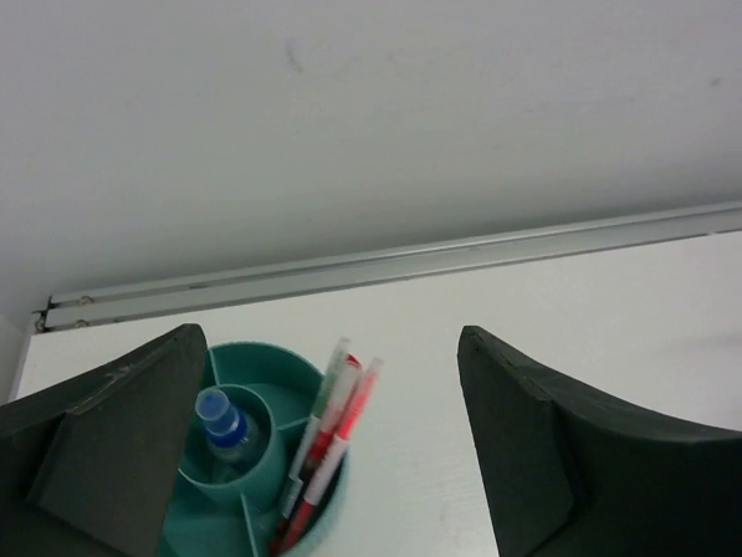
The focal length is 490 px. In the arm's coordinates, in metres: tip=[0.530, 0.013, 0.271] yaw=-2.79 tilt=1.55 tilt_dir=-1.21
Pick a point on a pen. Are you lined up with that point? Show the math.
Pen: pixel (337, 449)
Where the gripper would land if lowered straight down: (353, 527)
Error right in the image ≈ -0.006 m
Error up in the image ≈ 0.024 m
Image right, in the arm's axes = (cos(yaw), sin(yaw)) = (cos(-2.79), sin(-2.79)) = (-0.939, -0.344)
Image up, in the arm's axes = (-sin(yaw), cos(yaw)) = (0.344, -0.939)
Move = error right × image right + error up × image up = -0.006 × (-0.939, -0.344) + 0.024 × (0.344, -0.939) = (0.014, -0.020) m
New position = tip + move = (0.530, 0.013) + (0.014, -0.020) = (0.544, -0.007) m
Length of the move = √(0.014² + (-0.020)²) = 0.024 m
Lined up (within 0.02 m)? 0.024 ≥ 0.02, so no
